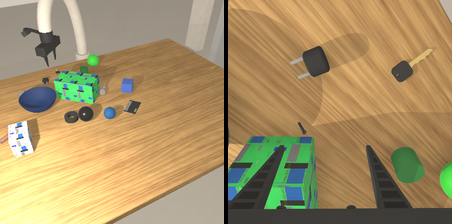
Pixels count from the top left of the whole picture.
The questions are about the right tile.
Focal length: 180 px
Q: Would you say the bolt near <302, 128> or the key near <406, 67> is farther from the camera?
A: the bolt
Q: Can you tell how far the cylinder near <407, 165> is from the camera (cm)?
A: 26.8 centimetres
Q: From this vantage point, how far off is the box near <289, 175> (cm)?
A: 21.9 centimetres
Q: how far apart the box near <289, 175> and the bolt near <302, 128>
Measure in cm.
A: 7.5 centimetres
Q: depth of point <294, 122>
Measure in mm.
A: 275 millimetres
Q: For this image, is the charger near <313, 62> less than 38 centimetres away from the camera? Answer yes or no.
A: yes
